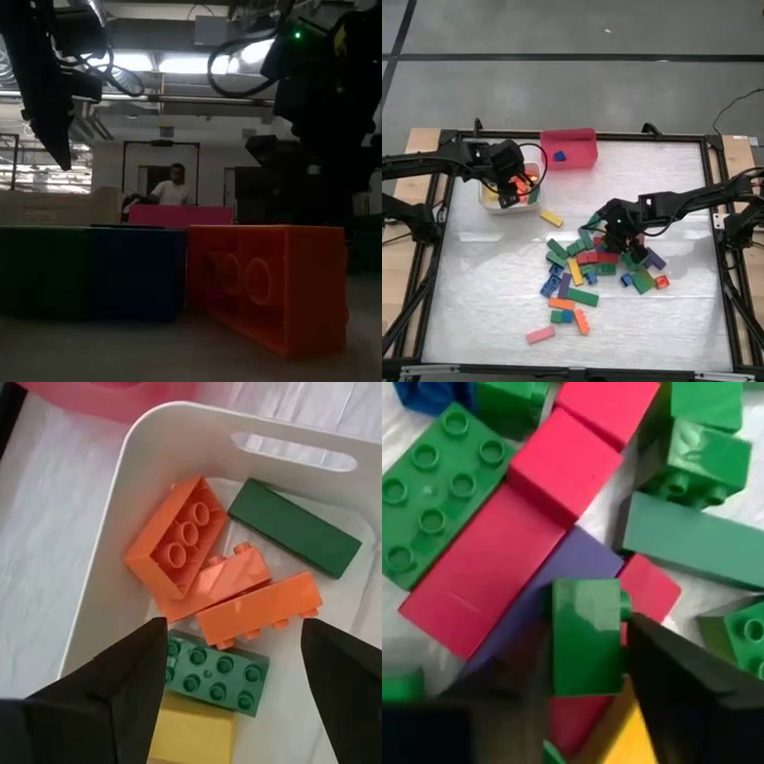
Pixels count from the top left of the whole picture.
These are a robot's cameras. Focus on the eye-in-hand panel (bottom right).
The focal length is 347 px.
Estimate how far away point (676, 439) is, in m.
0.12
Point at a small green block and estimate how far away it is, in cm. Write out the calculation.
Position in the image: (584, 638)
Edges: (590, 580), (590, 695)
Apparent size = 695 - 580 = 115 px
Actual size ~ 3.2 cm
Depth = focal length * actual size / apparent size = 347 * 3.2 / 115 = 9.7 cm
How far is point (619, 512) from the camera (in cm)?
14.8
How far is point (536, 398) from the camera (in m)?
0.12
